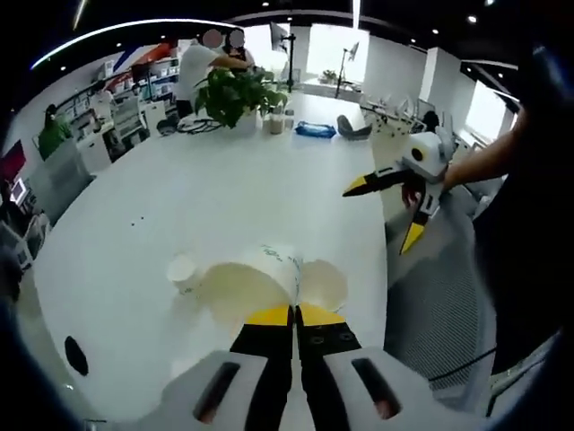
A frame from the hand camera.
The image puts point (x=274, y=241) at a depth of 377 mm.
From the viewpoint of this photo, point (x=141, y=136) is 2033 mm away.
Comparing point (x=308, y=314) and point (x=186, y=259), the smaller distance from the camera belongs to point (x=308, y=314).
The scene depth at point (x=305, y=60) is 4056 mm.
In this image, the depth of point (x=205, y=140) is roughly 729 mm.
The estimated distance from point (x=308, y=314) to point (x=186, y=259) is 219 mm.
